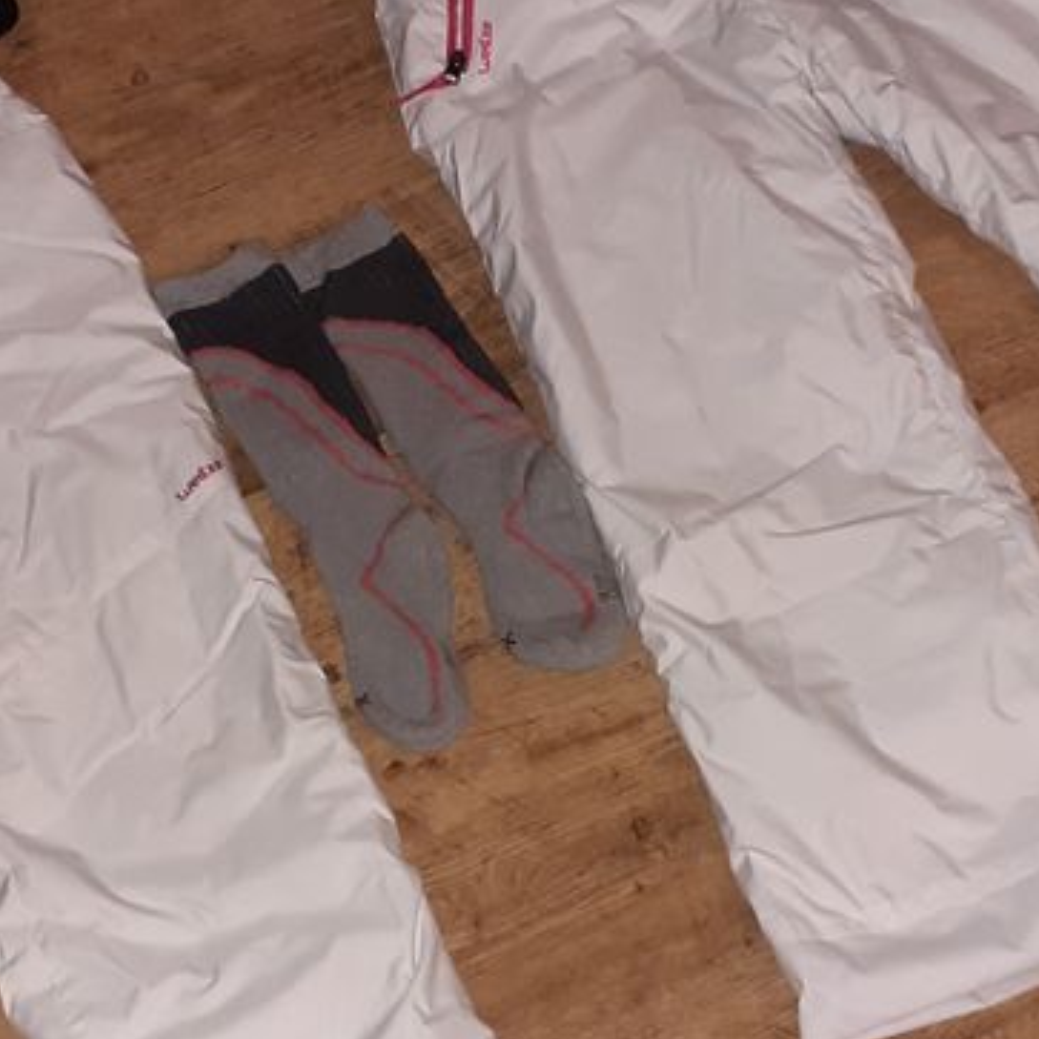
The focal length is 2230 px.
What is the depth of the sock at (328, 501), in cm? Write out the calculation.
Edge pixels: (223, 261), (458, 736)
Actual size ~ 29.9 cm
Size in pixels = sqrt((458 - 223)**2 + (736 - 261)**2) = 530 px
Distance from the camera = focal length * actual size / size in pixels = 2230 * 29.9 / 530 = 125.8 cm
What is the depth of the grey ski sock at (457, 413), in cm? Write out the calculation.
Edge pixels: (345, 222), (597, 663)
Actual size ~ 28.9 cm
Size in pixels = sqrt((597 - 345)**2 + (663 - 222)**2) = 508 px
Distance from the camera = focal length * actual size / size in pixels = 2230 * 28.9 / 508 = 126.9 cm
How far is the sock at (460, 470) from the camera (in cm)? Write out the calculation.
Edge pixels: (344, 222), (600, 666)
Actual size ~ 29.1 cm
Size in pixels = sqrt((600 - 344)**2 + (666 - 222)**2) = 513 px
Distance from the camera = focal length * actual size / size in pixels = 2230 * 29.1 / 513 = 126.5 cm
